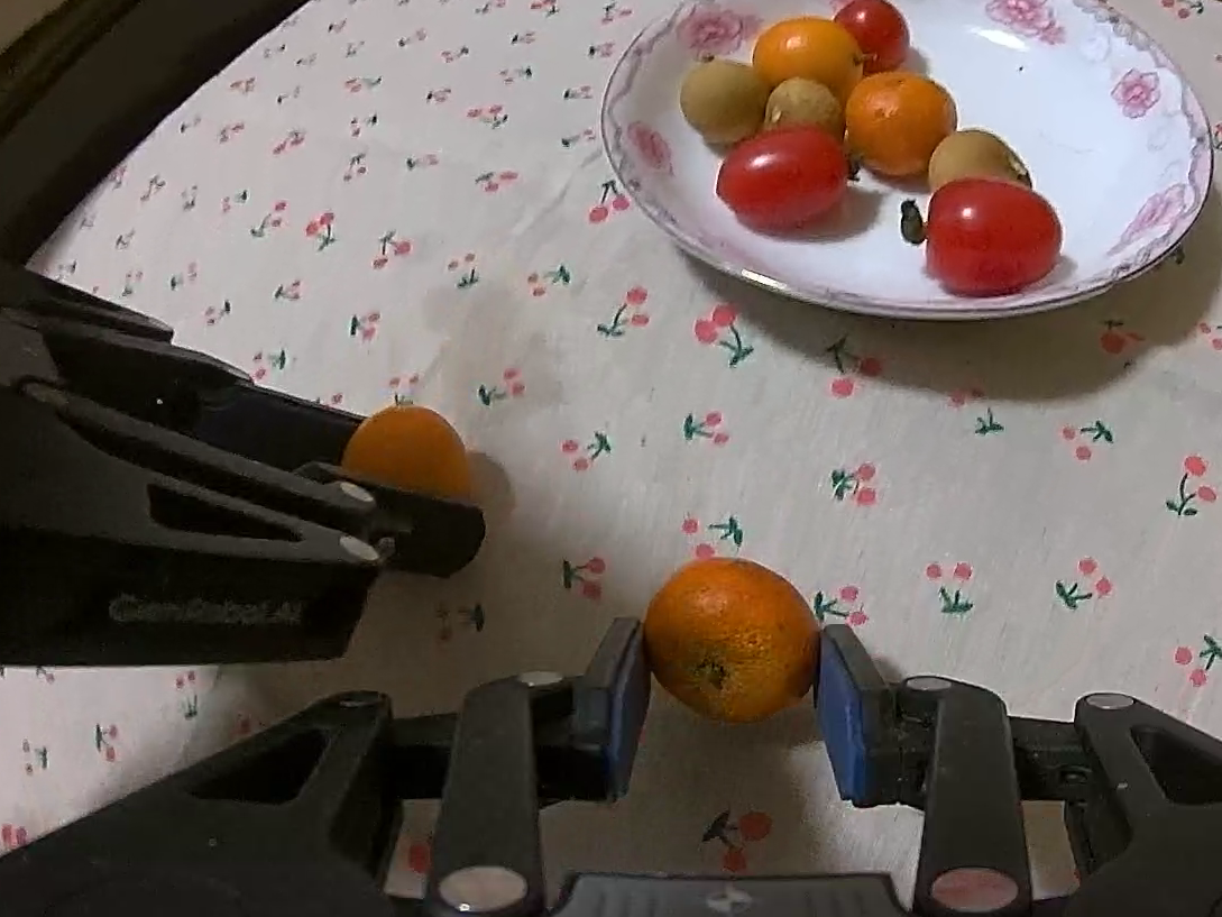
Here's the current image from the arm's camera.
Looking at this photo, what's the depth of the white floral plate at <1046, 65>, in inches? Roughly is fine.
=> 10 in
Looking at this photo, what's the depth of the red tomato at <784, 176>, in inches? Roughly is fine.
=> 9 in
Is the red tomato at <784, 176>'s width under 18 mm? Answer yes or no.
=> no
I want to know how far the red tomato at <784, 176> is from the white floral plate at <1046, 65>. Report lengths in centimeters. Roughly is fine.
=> 12 cm
